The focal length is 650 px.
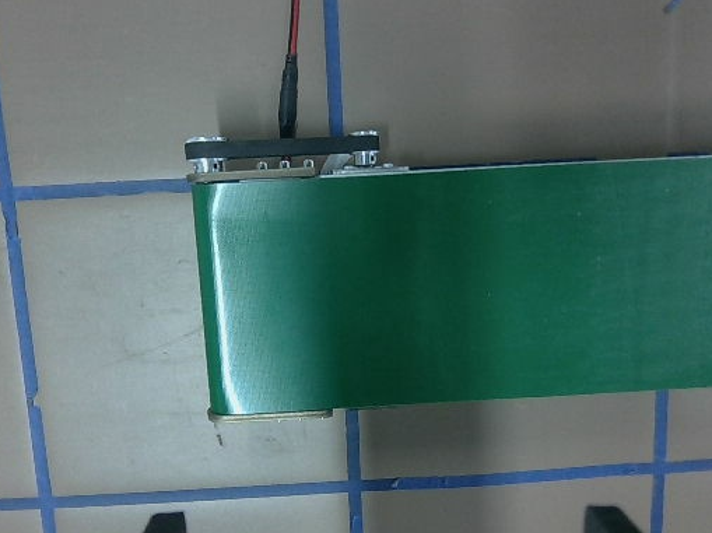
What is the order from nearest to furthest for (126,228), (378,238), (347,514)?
(378,238) < (126,228) < (347,514)

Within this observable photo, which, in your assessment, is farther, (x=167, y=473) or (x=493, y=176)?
(x=167, y=473)

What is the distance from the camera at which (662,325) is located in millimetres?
424

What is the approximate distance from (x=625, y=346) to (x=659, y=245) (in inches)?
2.64

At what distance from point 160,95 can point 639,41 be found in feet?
1.112

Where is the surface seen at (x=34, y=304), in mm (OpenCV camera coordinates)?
(-236, 28, 467)

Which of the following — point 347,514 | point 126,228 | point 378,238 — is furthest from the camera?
point 347,514

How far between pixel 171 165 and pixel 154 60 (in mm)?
72

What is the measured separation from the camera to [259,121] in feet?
1.509

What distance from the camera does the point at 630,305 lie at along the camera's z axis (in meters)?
0.421

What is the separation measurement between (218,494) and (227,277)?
198 millimetres

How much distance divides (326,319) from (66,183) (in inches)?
8.46

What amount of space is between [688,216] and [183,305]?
0.346m

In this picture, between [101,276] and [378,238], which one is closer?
[378,238]

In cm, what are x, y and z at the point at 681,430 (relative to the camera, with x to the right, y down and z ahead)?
(25.3, 12.7, 50.9)

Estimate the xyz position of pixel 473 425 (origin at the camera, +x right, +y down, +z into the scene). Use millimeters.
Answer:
(90, 123, 500)

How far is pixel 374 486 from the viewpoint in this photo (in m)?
0.502

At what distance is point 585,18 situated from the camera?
466mm

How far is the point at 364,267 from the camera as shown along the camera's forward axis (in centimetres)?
40.6

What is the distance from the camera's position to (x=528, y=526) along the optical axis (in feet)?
1.686

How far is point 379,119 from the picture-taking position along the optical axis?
465 millimetres

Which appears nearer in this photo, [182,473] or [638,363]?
[638,363]

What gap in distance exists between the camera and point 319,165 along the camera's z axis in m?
0.433
